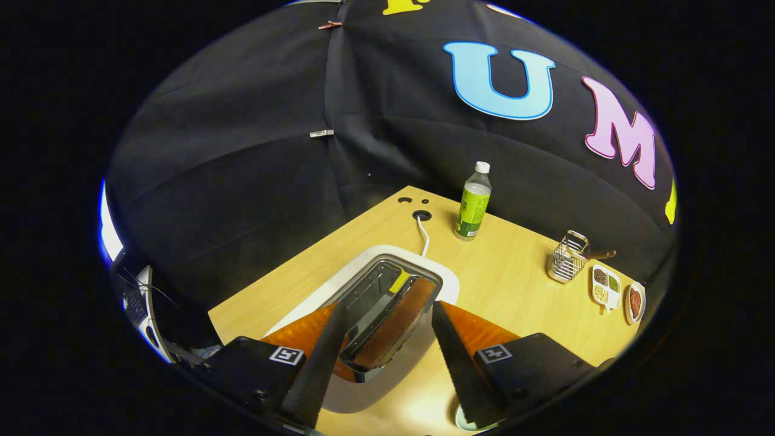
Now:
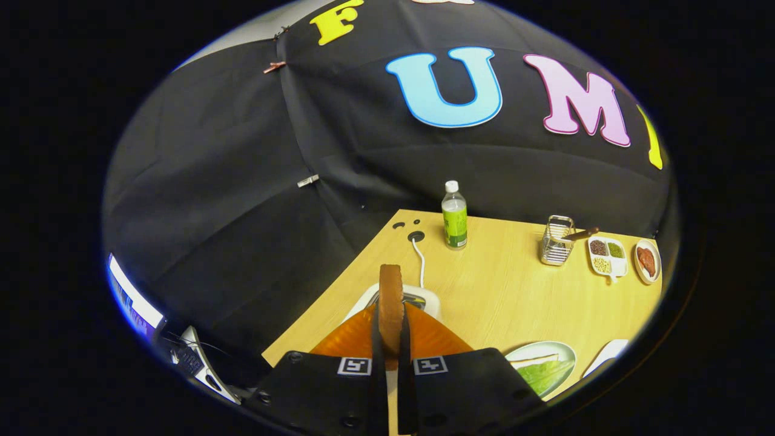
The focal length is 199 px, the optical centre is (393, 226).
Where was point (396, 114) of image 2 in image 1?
[440, 88]
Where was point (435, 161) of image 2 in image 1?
[464, 144]
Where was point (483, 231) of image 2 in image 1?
[494, 228]
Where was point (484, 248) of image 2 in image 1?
[493, 246]
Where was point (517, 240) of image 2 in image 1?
[527, 247]
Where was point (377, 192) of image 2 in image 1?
[390, 163]
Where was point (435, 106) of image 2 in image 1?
[483, 92]
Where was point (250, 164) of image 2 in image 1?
[270, 103]
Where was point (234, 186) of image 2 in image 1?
[244, 121]
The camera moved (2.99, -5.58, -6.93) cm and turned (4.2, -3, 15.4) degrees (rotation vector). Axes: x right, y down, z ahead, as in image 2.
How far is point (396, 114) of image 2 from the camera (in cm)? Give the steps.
Same point in image 1: (440, 88)
Lens distortion: too large to triangulate
Estimated depth ≈ 55.4 cm
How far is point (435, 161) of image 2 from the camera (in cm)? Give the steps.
Same point in image 1: (464, 144)
Lens distortion: too large to triangulate
Estimated depth ≈ 61.5 cm
